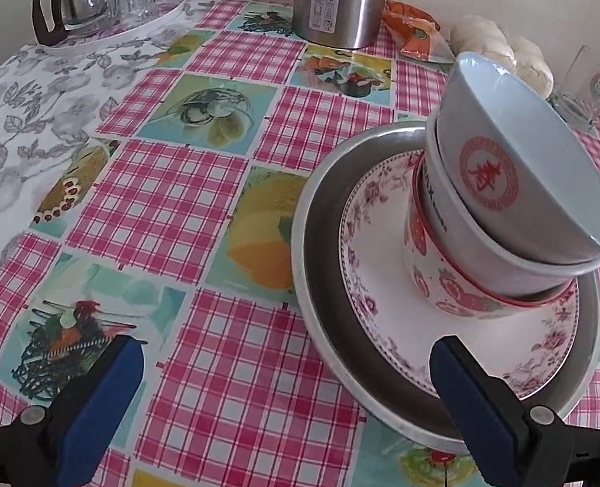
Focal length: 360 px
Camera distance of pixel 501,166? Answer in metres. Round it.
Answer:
0.11 m.
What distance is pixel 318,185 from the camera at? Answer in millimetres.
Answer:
217 mm.
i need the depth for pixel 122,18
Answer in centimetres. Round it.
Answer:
41 cm.
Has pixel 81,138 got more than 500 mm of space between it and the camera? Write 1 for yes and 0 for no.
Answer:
0
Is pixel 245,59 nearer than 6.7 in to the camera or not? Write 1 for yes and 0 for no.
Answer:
0
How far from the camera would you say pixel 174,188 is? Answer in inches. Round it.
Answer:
11 in.
